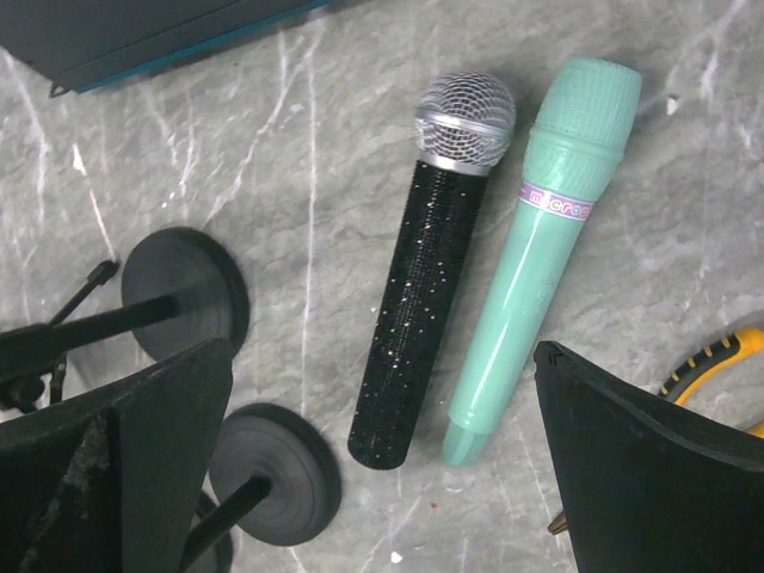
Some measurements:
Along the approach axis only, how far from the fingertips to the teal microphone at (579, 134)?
0.119 m
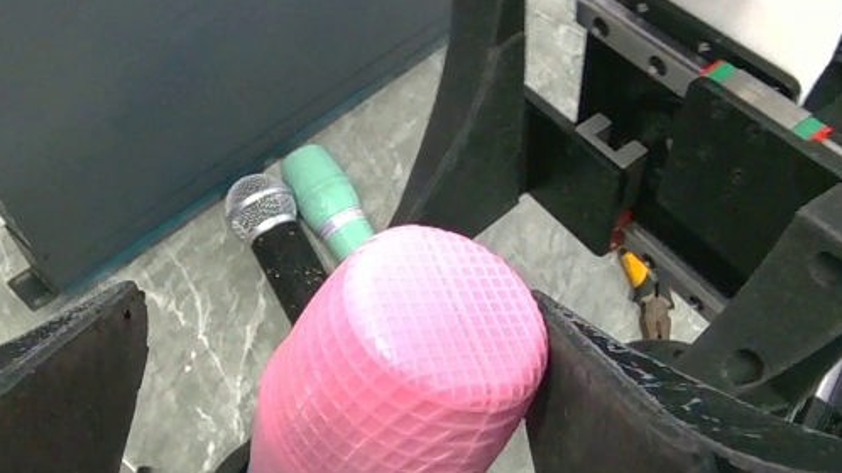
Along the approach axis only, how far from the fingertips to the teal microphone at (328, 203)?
0.264 m
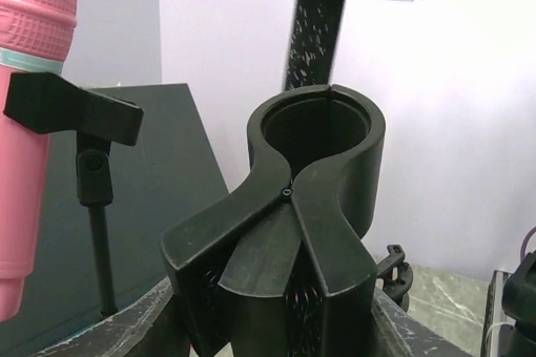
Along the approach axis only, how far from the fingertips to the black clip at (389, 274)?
0.106 m
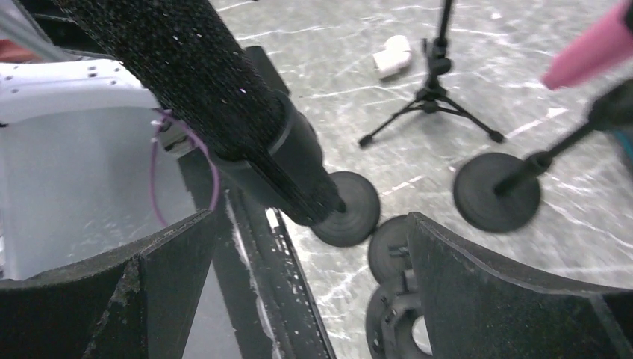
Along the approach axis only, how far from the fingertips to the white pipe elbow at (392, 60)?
0.369 m
